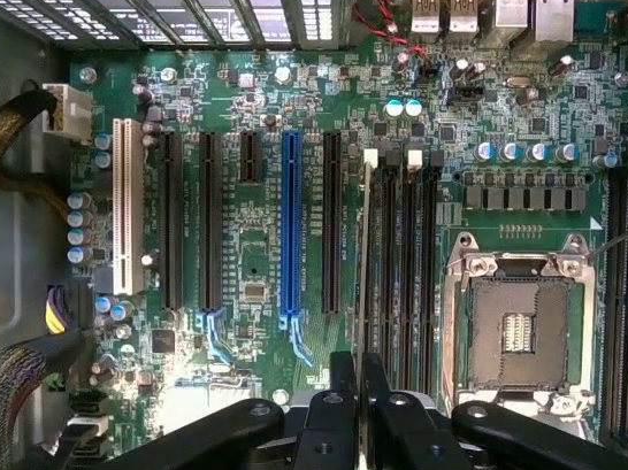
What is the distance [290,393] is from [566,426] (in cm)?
14.1

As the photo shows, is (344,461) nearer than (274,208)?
Yes

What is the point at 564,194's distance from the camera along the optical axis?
0.720 ft

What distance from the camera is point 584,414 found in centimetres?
22.8

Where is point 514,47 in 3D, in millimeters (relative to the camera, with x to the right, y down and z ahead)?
(98, -92, 216)

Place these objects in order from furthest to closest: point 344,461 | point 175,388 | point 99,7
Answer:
point 175,388
point 99,7
point 344,461

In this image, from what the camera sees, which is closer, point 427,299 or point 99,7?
point 99,7

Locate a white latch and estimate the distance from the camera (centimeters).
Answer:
[369,160], 21.2 centimeters

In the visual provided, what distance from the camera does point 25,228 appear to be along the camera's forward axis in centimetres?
21.2

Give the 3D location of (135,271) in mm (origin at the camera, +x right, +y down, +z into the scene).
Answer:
(-88, 18, 224)

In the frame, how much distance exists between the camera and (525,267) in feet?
0.743

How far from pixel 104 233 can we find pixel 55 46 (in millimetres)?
96

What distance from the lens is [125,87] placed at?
231mm

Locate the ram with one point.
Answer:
(364,260)

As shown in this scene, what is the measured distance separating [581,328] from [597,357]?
1.8 cm

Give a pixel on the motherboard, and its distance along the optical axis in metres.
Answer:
(253, 247), 0.233 metres

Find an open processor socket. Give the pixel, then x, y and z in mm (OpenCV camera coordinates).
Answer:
(518, 328), at (104, 47, 228)

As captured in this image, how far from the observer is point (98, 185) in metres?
0.231

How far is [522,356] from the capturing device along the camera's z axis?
0.228m

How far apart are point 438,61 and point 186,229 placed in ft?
0.501

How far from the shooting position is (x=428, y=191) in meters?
0.225
